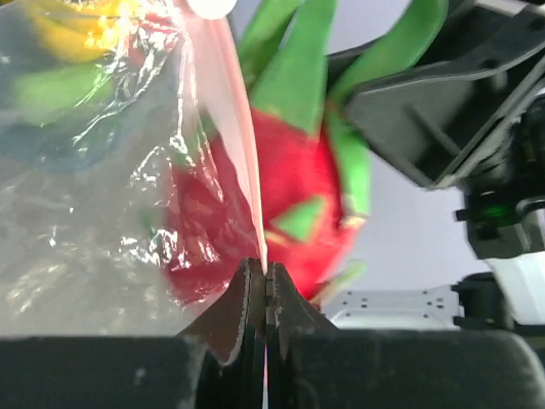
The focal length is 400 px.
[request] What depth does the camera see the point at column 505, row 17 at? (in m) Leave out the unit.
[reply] 0.21
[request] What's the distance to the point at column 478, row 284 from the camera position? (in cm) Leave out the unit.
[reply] 53
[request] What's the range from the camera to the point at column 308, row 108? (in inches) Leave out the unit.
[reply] 7
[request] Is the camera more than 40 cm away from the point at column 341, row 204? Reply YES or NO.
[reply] NO.
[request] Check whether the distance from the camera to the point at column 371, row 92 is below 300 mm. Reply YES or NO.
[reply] YES.
